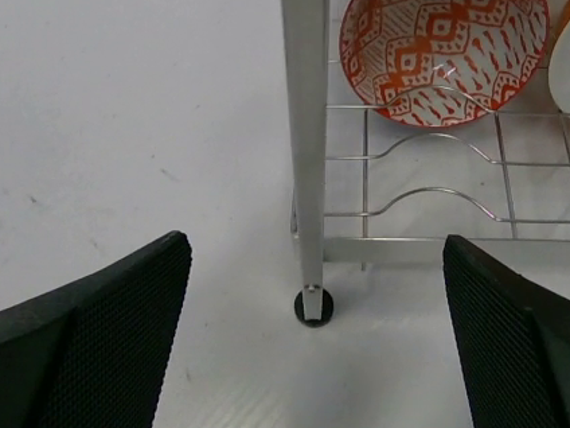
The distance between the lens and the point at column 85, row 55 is 42 centimeters.
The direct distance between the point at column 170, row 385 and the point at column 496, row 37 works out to 27 centimeters.
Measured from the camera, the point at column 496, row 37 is 28 centimeters away.
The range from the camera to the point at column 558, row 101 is 30 centimeters.
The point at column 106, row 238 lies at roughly 35 centimeters from the camera.
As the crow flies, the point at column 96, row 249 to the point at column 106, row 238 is 1 centimeter.
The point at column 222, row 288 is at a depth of 33 centimeters.
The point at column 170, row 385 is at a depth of 31 centimeters.
